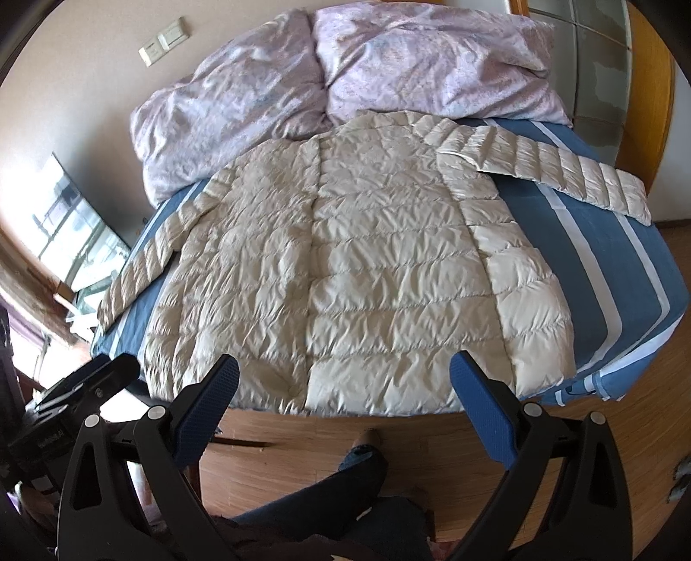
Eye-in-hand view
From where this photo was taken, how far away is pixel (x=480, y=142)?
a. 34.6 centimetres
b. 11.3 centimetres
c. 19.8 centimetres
a

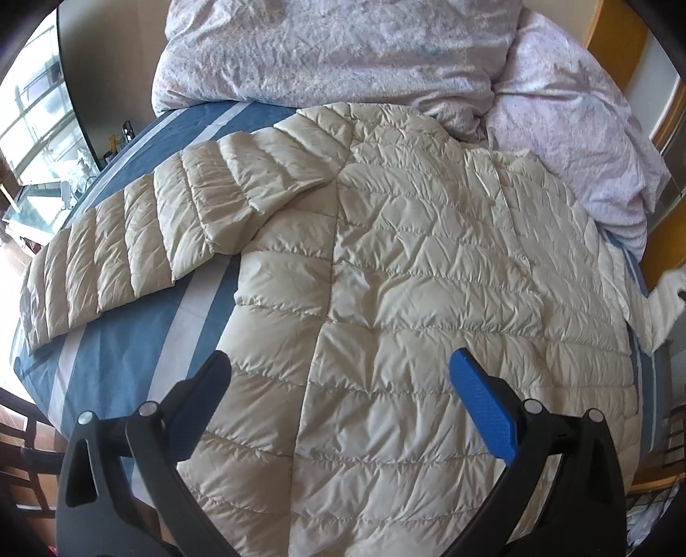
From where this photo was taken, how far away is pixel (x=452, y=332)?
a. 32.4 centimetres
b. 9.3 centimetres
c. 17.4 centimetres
c

